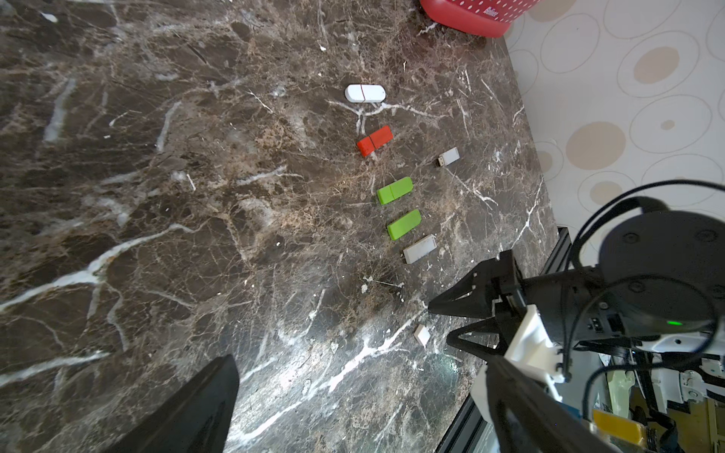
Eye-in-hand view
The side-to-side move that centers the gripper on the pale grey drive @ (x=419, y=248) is 7.9 cm right.
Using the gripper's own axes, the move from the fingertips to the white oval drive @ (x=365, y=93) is 0.8 cm right, 8.4 cm up and 27.5 cm forward.
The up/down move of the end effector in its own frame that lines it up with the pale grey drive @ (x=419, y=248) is 8.5 cm down.
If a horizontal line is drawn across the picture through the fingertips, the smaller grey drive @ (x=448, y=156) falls above it.
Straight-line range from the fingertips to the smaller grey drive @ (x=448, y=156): 35.7 cm.
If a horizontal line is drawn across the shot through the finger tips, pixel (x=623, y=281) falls above it.
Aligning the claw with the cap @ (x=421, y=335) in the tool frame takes 7.7 cm right and 16.5 cm down.
